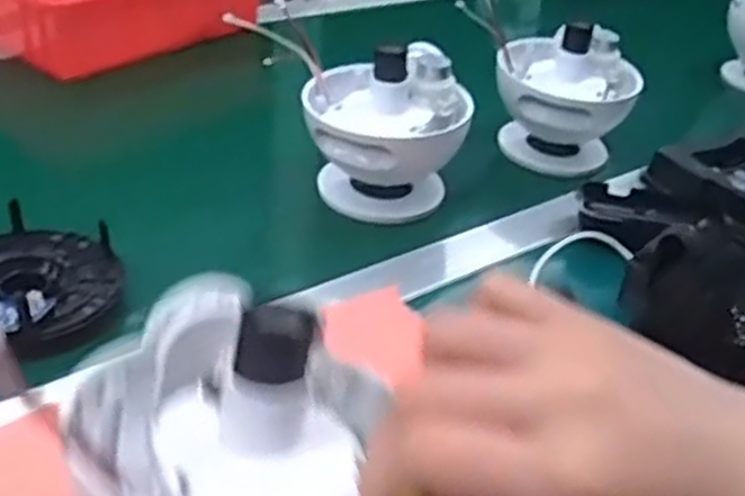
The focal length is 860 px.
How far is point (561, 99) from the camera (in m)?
0.67
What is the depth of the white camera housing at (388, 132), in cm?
63.2
